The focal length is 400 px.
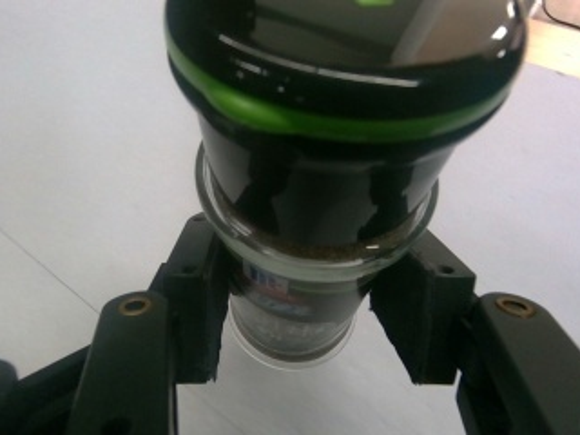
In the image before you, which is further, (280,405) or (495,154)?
(495,154)

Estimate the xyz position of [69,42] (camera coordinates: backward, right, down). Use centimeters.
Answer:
(-29.7, -17.3, -13.8)

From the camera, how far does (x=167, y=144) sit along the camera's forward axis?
0.778ft

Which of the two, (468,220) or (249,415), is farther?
(468,220)

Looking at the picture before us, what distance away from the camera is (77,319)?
6.87 inches

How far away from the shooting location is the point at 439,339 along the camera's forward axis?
0.234 feet

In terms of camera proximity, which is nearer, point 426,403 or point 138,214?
point 426,403

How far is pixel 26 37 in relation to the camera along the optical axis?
30.0cm

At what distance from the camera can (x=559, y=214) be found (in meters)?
0.22

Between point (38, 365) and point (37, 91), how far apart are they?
0.20 m

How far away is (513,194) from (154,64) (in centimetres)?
25.1

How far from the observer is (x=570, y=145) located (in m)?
0.25

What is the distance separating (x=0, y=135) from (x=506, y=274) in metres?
0.30

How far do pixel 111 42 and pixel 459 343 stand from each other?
325 mm

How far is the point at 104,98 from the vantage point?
0.26 meters

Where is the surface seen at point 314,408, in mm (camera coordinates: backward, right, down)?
(-158, 10, 77)

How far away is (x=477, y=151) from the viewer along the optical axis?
240 mm

